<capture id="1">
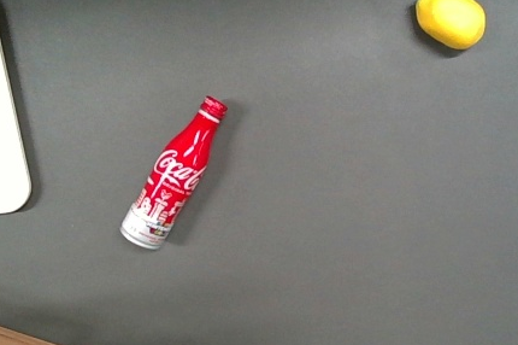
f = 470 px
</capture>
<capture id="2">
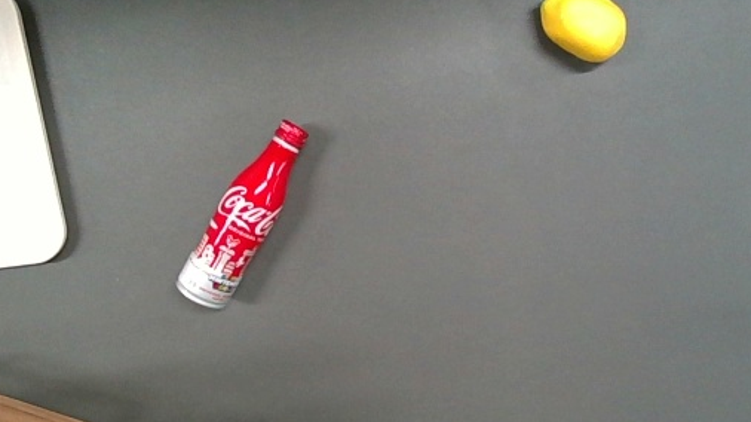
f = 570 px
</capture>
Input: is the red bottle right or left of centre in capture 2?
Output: left
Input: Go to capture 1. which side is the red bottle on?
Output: left
